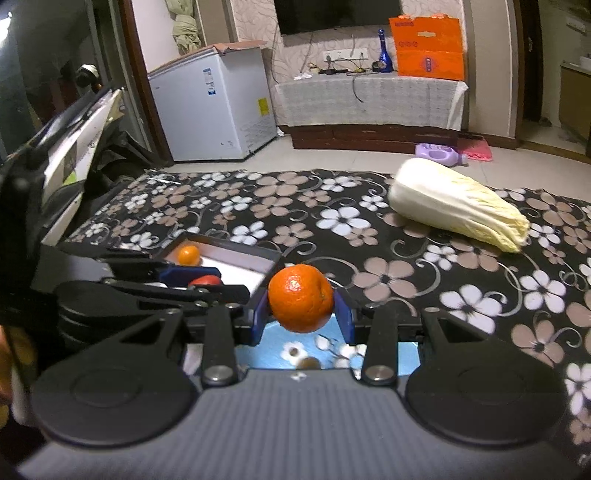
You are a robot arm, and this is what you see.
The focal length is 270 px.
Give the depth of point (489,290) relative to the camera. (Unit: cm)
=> I'd say 24.8 centimetres.
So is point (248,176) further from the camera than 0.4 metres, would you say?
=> yep
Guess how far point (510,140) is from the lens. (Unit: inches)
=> It's about 59.5 inches away.
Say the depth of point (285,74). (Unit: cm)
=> The depth is 201.3 centimetres.
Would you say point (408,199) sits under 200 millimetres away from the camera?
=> nope
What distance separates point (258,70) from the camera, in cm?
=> Depth: 188.0 centimetres.
